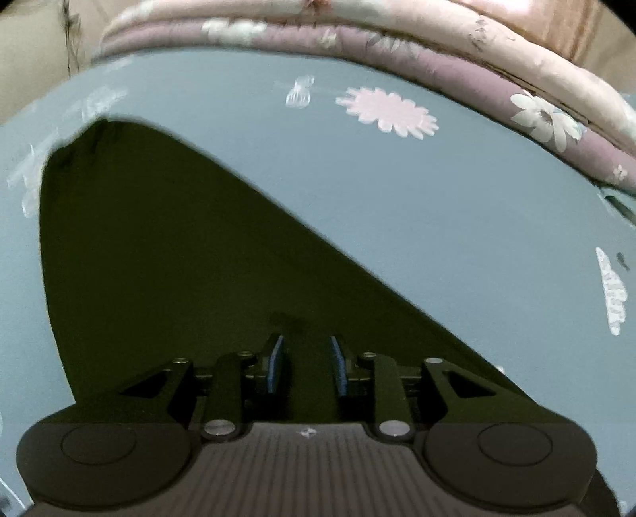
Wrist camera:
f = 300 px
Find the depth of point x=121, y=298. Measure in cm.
That's 14.4 centimetres.
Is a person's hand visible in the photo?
No, a person's hand is not visible in the photo.
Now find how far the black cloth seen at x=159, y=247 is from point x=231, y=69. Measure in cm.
It's about 38.9 centimetres.
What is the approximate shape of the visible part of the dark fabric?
The visible part of the dark fabric is roughly triangular, with a rounded upper corner.
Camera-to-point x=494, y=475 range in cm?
Point x=494, y=475 sits about 3.5 centimetres away.
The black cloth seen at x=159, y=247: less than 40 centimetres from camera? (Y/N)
Y.
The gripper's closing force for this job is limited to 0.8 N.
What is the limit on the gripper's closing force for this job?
0.8 N
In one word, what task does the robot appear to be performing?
Folding
